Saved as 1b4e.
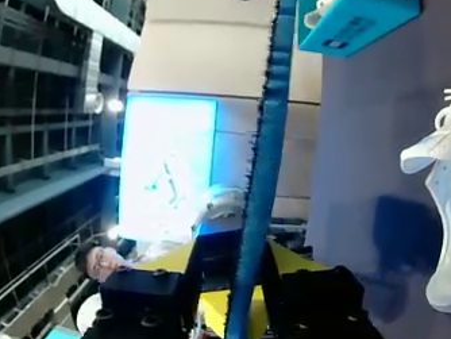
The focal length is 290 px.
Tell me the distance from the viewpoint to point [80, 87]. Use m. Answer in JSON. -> {"result_m": 5.98}
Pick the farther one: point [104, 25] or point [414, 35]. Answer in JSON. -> {"result": "point [104, 25]"}
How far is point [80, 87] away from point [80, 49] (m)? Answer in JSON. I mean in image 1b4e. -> {"result_m": 0.94}
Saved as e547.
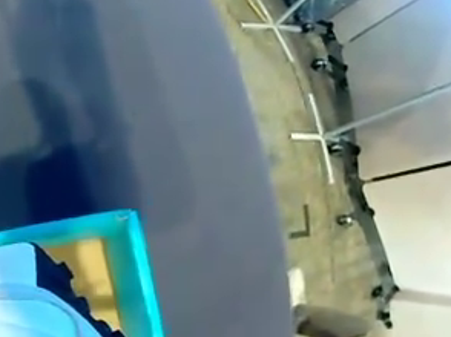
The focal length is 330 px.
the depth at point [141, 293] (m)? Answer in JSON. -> {"result_m": 0.21}
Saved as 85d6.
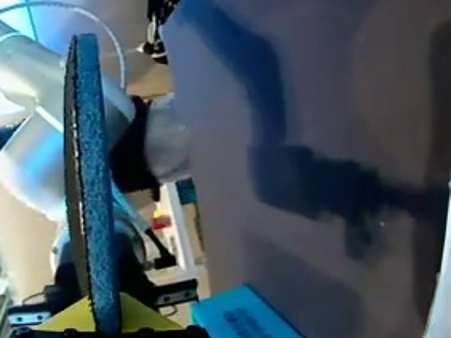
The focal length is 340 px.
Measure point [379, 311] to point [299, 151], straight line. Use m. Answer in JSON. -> {"result_m": 0.24}
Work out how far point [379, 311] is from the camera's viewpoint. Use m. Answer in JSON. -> {"result_m": 0.35}
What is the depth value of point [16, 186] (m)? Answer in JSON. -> {"result_m": 0.34}
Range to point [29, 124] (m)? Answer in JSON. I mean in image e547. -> {"result_m": 0.32}
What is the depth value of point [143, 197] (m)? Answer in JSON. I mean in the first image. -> {"result_m": 1.94}
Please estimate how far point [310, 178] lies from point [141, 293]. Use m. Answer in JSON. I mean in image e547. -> {"result_m": 1.43}
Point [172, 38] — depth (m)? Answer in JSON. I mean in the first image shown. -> {"result_m": 2.07}
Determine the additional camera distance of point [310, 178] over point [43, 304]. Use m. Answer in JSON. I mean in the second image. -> {"result_m": 1.48}
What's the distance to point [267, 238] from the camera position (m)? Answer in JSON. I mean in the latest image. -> {"result_m": 0.61}
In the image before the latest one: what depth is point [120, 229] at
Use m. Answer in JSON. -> {"result_m": 0.24}
